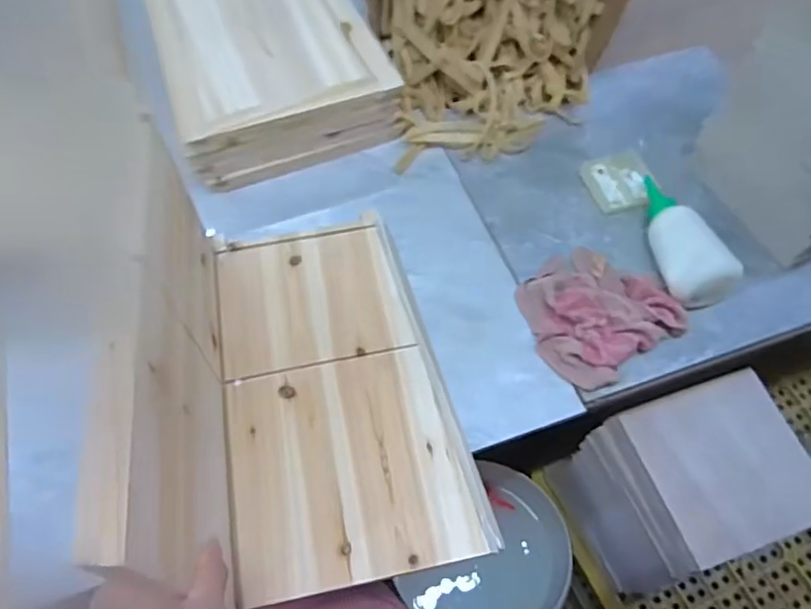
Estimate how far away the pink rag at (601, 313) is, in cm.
60.3
